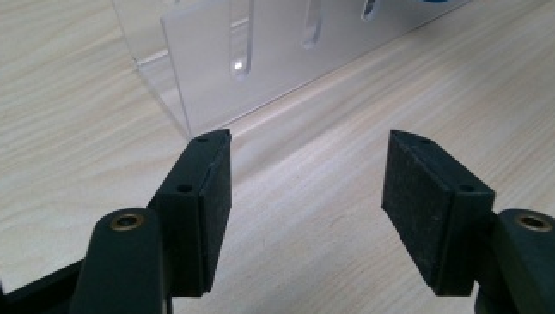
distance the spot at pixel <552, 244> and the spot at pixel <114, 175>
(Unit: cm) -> Estimated: 15.9 centimetres.
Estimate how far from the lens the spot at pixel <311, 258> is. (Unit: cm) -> The spot at pixel <311, 258> sits about 14.8 centimetres away.
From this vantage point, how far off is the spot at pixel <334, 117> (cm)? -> That's 19.0 centimetres.
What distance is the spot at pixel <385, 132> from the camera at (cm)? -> 18.6 centimetres, roughly.
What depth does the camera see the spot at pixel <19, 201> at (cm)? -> 15.8 centimetres, roughly.
